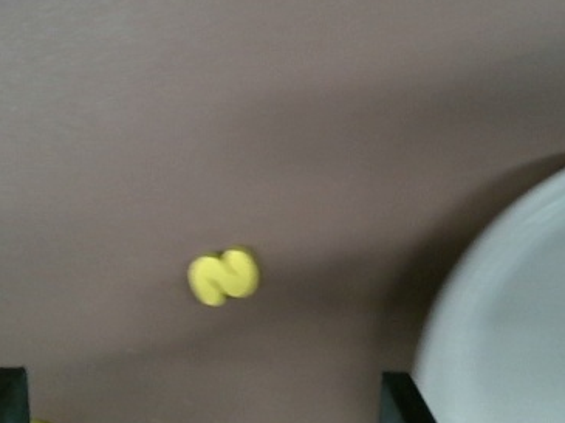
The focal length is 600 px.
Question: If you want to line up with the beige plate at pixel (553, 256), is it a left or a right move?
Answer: right

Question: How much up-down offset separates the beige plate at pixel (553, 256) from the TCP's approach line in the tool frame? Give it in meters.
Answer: up: 0.018

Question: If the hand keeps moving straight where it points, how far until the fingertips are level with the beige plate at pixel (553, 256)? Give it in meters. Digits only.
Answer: 0.063

